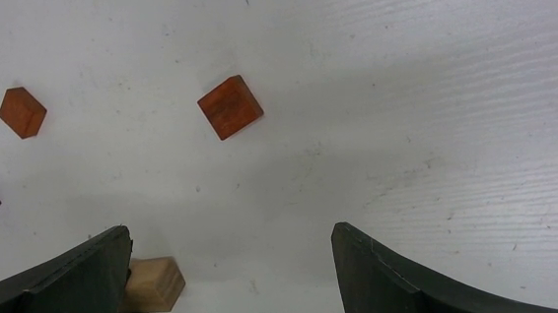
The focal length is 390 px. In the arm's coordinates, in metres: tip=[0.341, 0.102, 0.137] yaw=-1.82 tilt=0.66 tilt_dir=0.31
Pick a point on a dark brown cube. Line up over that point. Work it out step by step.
Dark brown cube: at (230, 107)
Where the gripper would land: (302, 159)
Offset right in the picture ≈ -0.042 m
Offset up in the picture ≈ 0.033 m
Picture right, in the arm's axes = (cos(yaw), sin(yaw)) = (cos(-1.82), sin(-1.82)) = (-0.247, -0.969)
Picture up, in the arm's axes = (-sin(yaw), cos(yaw)) = (0.969, -0.247)
Move = offset right × picture right + offset up × picture up = -0.042 × (-0.247, -0.969) + 0.033 × (0.969, -0.247) = (0.042, 0.033) m
Goal = tip + move = (0.341, 0.102) + (0.042, 0.033) = (0.383, 0.135) m
Distance to move = √(0.042² + 0.033²) = 0.053 m
Already lined up (within 0.02 m)? 0.053 ≥ 0.02, so no
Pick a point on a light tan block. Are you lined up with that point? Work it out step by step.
Light tan block: at (156, 282)
Where the gripper would land: (302, 159)
Offset right in the picture ≈ -0.103 m
Offset up in the picture ≈ -0.101 m
Picture right, in the arm's axes = (cos(yaw), sin(yaw)) = (cos(-1.82), sin(-1.82)) = (-0.247, -0.969)
Picture up, in the arm's axes = (-sin(yaw), cos(yaw)) = (0.969, -0.247)
Move = offset right × picture right + offset up × picture up = -0.103 × (-0.247, -0.969) + (-0.101) × (0.969, -0.247) = (-0.072, 0.125) m
Goal = tip + move = (0.341, 0.102) + (-0.072, 0.125) = (0.269, 0.227) m
Distance to move = √((-0.072)² + 0.125²) = 0.144 m
Lined up (within 0.02 m)? 0.144 ≥ 0.02, so no
